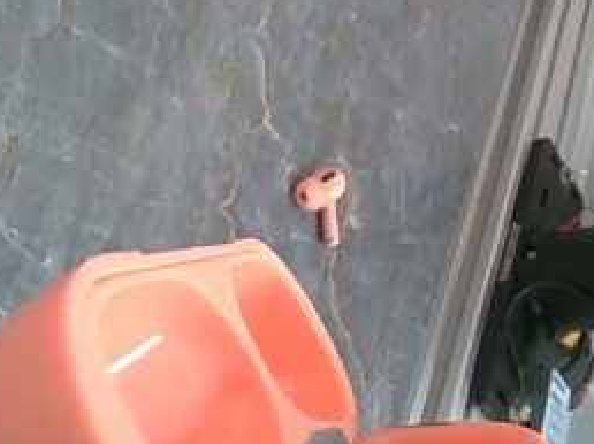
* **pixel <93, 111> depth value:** 310 mm
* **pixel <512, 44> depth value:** 586 mm
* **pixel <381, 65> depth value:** 450 mm
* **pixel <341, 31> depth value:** 429 mm
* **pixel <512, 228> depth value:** 534 mm
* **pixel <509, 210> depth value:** 536 mm
